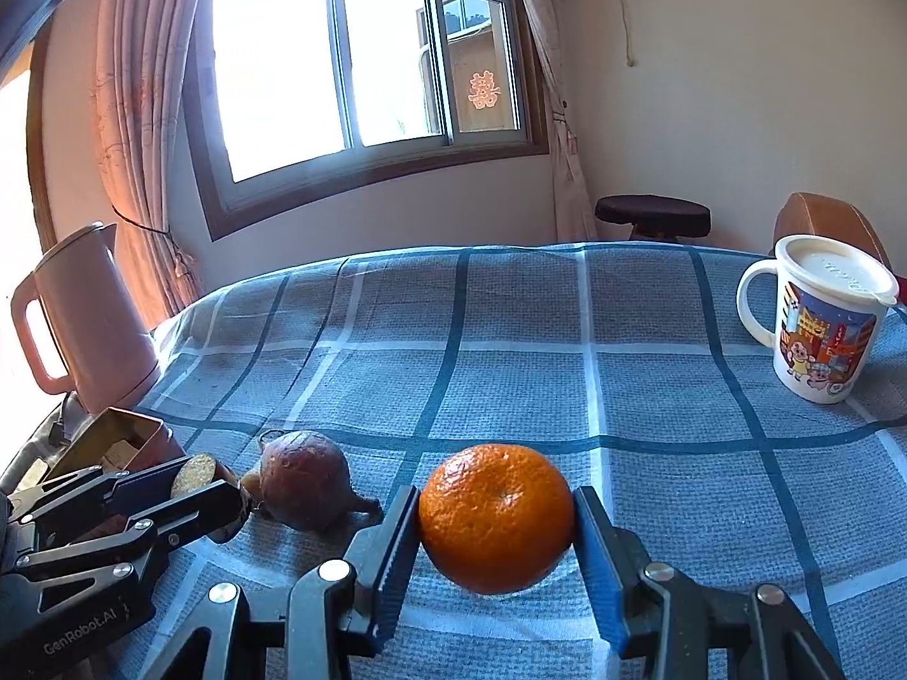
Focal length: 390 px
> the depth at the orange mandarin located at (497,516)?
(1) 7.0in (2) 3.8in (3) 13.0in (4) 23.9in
2
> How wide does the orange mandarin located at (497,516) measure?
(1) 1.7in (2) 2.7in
1
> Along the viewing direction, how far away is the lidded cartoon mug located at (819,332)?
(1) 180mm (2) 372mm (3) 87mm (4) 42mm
1
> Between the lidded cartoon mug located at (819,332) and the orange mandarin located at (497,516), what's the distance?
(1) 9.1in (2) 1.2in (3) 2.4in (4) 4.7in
1
